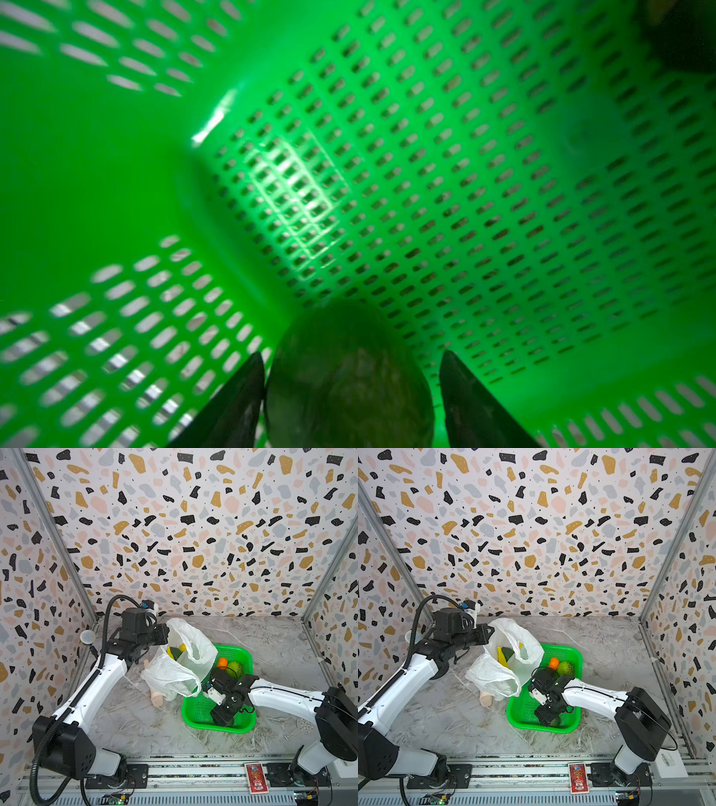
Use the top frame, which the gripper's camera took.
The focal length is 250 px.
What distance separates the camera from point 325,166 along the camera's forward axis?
120 millimetres

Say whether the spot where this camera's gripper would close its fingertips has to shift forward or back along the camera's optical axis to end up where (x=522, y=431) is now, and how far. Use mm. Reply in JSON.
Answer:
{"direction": "back", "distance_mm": 34}

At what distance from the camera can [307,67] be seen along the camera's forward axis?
0.354ft

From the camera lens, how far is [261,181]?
12.6cm

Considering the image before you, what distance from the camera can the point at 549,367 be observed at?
0.134 metres

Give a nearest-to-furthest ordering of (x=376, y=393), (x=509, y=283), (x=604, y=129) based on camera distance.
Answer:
(x=376, y=393), (x=604, y=129), (x=509, y=283)

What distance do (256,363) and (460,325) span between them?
104mm

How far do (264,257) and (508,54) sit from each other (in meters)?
0.143

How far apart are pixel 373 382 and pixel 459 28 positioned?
0.126 meters

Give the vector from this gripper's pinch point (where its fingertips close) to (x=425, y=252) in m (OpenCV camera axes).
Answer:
(0.037, -0.036, 0.032)

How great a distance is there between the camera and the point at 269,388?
0.299ft

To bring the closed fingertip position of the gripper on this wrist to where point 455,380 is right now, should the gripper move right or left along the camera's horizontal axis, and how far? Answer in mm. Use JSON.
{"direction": "right", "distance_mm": 33}

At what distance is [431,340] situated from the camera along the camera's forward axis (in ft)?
0.460

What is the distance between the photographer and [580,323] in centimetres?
12.6

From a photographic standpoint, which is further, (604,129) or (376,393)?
(604,129)

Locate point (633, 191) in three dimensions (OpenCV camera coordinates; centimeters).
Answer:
(12.1, -1.3, 10.7)

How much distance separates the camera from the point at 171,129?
11.2cm

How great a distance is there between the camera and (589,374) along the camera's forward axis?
0.132m

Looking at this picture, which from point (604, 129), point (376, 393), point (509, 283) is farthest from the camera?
point (509, 283)

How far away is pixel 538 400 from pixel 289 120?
0.632 feet

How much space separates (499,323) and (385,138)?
10.8 cm

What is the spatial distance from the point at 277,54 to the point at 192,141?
0.183 ft

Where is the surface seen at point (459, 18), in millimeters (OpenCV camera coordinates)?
(42, -74, 98)

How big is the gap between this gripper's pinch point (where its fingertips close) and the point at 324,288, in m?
0.050

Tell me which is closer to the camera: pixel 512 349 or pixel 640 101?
pixel 640 101

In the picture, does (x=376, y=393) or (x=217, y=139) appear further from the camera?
(x=217, y=139)

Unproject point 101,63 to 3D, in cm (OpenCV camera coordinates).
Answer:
(-8.3, -4.9, 8.3)
